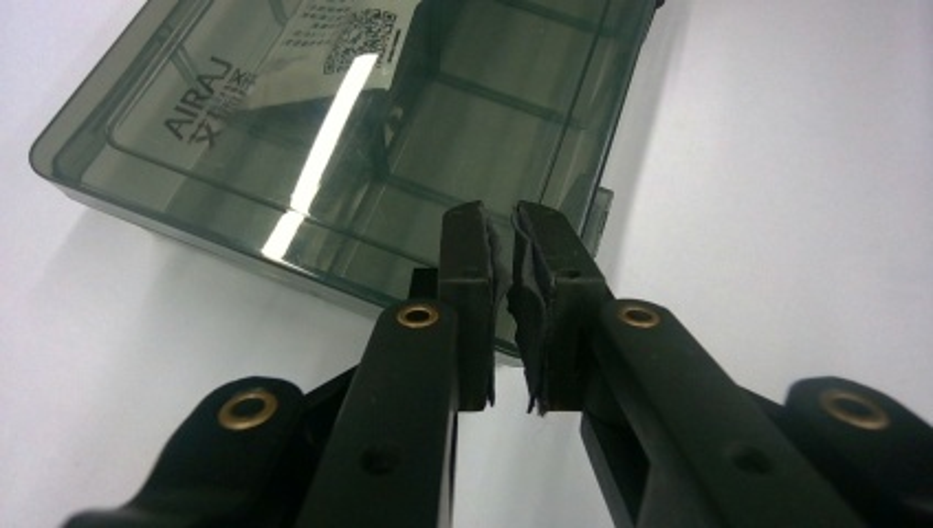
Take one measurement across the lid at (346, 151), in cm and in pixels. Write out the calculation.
Real size ≈ 17.0 cm
Edge pixels: (34, 151), (604, 151)
Apparent size = 604 - 34 = 570 px
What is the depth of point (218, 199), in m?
0.16
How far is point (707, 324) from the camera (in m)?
0.16
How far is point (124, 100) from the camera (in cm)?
13.3
